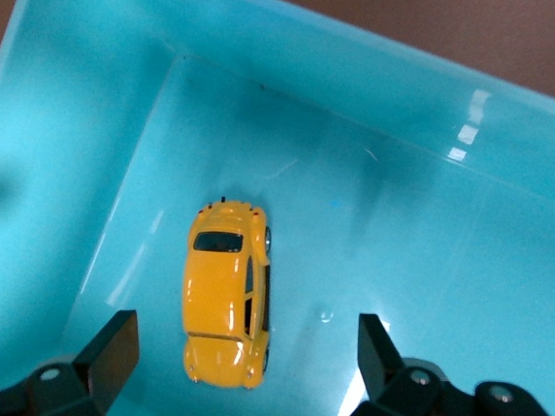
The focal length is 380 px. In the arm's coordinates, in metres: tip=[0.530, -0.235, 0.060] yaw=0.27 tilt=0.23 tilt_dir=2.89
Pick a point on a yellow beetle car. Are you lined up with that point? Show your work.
Yellow beetle car: pixel (227, 292)
Going straight down, the gripper lands at: (277, 284)
Gap right in the picture ≈ -0.020 m
Gap up in the picture ≈ 0.004 m
Picture right, in the arm's axes = (cos(yaw), sin(yaw)) = (cos(0.27), sin(0.27)) = (0.964, 0.267)
Picture up, in the arm's axes = (-sin(yaw), cos(yaw)) = (-0.267, 0.964)
Move = gap right * picture right + gap up * picture up = -0.020 * (0.964, 0.267) + 0.004 * (-0.267, 0.964) = (-0.020, -0.001) m
New position = tip + move = (0.530, -0.235) + (-0.020, -0.001) = (0.510, -0.236) m
Distance to move = sqrt((-0.020)^2 + (-0.001)^2) = 0.02002 m
Lined up (within 0.02 m)? 0.02002 >= 0.02, so no
